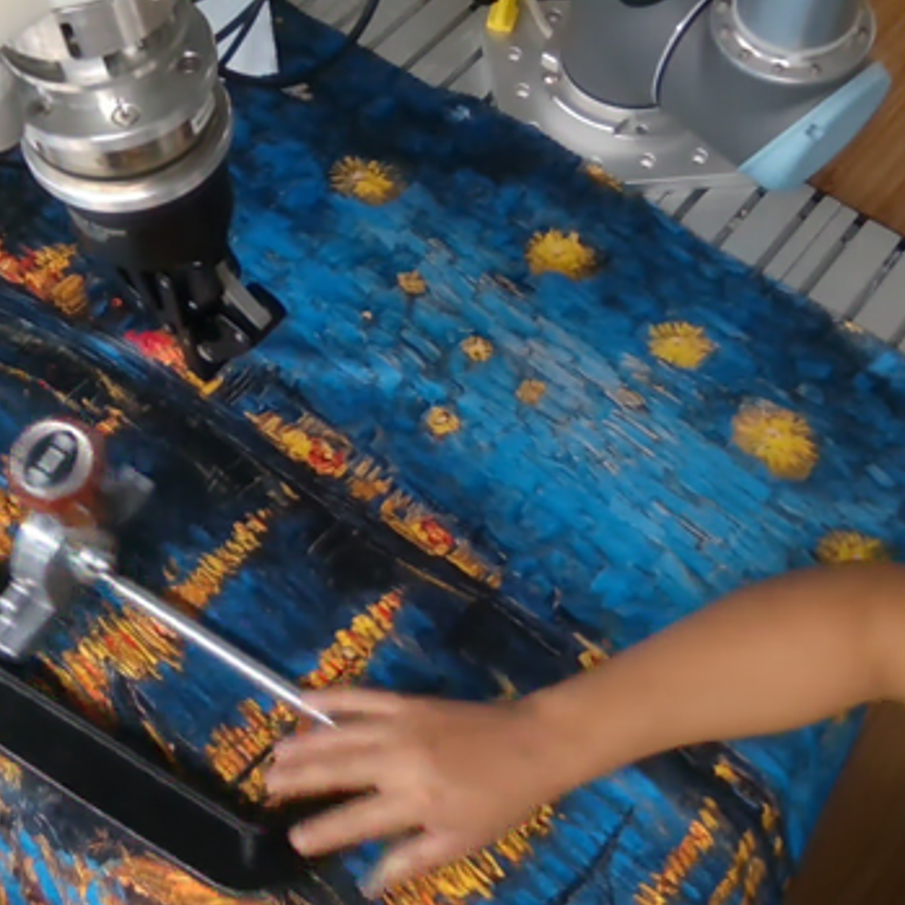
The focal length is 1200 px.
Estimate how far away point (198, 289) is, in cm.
55.8
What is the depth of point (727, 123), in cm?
88.6
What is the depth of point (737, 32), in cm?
83.2
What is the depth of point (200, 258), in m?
0.537
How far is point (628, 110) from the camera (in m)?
0.991
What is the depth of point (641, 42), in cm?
91.5
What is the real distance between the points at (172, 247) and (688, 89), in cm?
53.0
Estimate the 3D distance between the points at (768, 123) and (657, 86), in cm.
10.3
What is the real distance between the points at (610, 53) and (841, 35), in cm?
19.8
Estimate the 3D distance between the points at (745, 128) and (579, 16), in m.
0.173
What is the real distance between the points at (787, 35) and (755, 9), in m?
0.027
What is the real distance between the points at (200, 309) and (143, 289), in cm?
3.0
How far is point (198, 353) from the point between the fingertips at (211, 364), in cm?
2.7
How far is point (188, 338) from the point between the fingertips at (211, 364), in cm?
4.7
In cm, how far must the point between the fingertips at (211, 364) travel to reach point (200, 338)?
4.8
